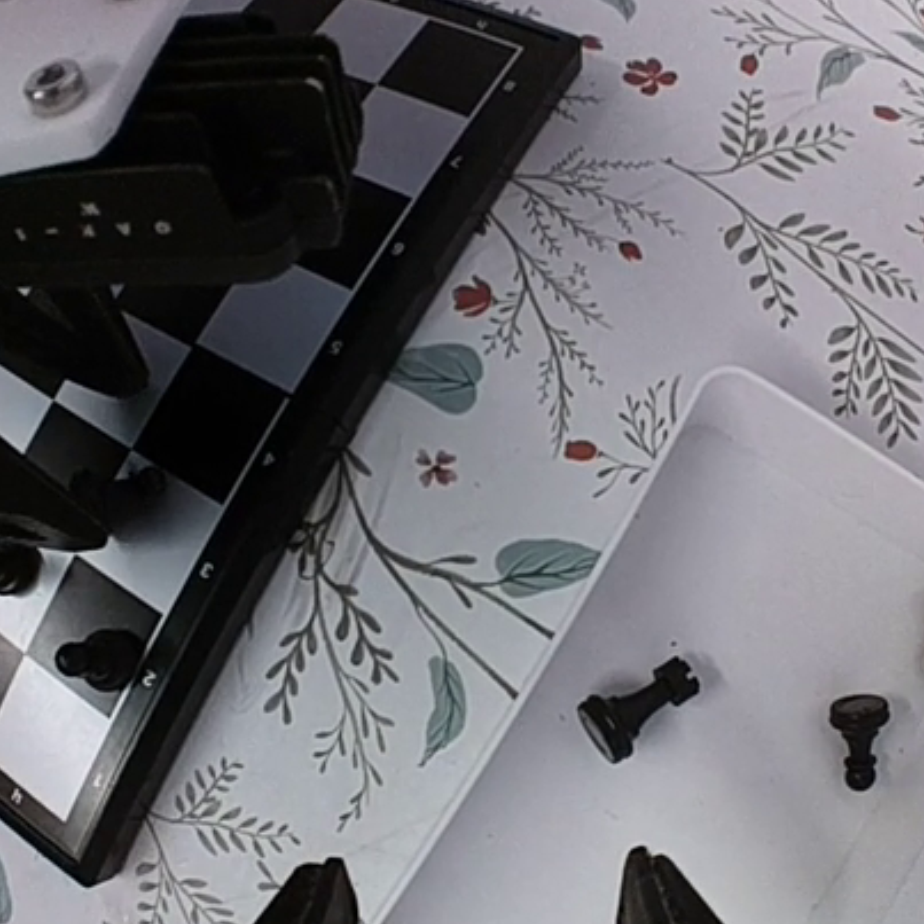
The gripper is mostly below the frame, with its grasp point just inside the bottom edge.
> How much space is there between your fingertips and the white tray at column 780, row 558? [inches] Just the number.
5.1
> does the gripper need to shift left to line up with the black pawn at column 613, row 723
no
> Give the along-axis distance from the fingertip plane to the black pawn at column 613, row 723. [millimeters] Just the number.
72
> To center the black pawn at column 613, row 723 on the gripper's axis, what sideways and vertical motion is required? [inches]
right 1.2; down 1.3
